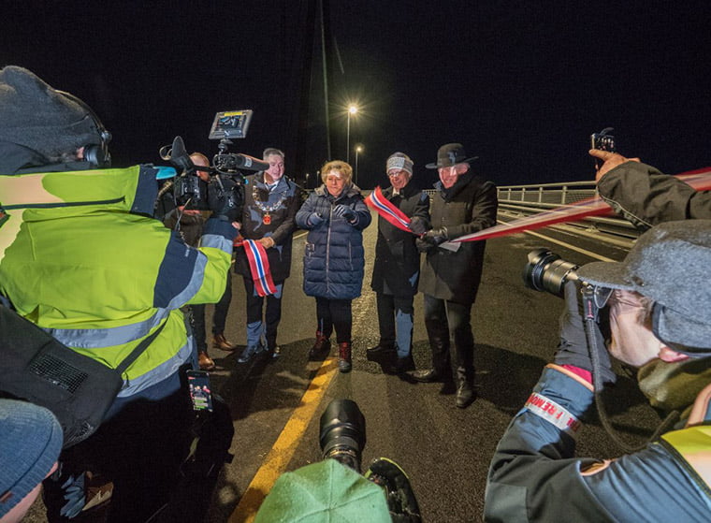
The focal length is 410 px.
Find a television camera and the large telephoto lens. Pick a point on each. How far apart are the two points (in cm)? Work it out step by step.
Television camera: at (217, 172), depth ≈ 151.6 cm
Large telephoto lens: at (343, 432), depth ≈ 93.2 cm
Offset across the image ≈ 85.8 cm
Depth offset = 151.6 − 93.2 = 58.4 cm
Straight-line distance = √(offset across the image² + depth offset²) = √(85.8² + 58.4²) = 103.8 cm
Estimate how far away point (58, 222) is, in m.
1.06
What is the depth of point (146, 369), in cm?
118.8
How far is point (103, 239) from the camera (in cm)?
105.3
